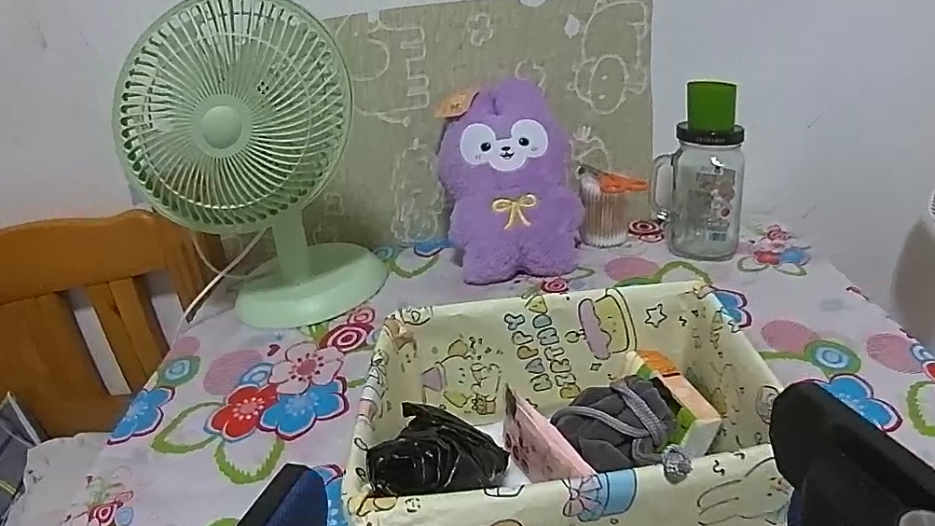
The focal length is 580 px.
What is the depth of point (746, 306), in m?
0.516
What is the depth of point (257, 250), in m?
0.658
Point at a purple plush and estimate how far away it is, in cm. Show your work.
Position in the image: (503, 155)
Edge pixels: (449, 192), (566, 171)
Apparent span = sqrt((566 - 449)^2 + (192 - 171)^2) = 119 px
Real span: about 12.3 cm
Distance = focal length * real span / apparent span = 580 * 12.3 / 119 = 59.9 cm
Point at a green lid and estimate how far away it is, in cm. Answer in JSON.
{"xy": [711, 101], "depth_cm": 53.3}
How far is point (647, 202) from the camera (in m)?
0.696
